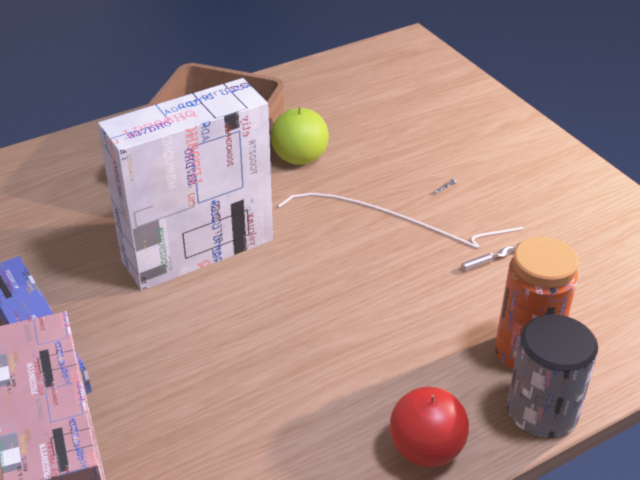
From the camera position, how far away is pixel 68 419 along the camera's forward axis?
716 millimetres

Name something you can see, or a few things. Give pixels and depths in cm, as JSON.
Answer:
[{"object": "box", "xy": [189, 181], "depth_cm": 108.3}]

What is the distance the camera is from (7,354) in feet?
2.506

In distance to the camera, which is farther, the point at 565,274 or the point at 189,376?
the point at 189,376

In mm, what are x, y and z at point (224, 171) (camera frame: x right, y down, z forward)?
(-108, -78, 1102)

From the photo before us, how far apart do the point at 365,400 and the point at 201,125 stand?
341 millimetres

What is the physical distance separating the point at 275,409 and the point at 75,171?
0.497 metres

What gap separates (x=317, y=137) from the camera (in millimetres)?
1288

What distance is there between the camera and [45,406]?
72.5cm

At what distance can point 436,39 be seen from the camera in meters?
1.588

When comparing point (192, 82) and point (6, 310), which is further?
point (192, 82)

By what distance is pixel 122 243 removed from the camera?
1.143 m

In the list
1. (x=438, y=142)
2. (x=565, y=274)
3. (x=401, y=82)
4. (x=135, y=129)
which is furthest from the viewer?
(x=401, y=82)

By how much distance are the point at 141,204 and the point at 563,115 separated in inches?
82.53

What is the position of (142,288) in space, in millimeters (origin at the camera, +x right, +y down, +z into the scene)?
(-208, 57, 1140)

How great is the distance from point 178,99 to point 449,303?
386mm

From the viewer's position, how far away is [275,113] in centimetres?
135.1

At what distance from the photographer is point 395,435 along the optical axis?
0.933 m
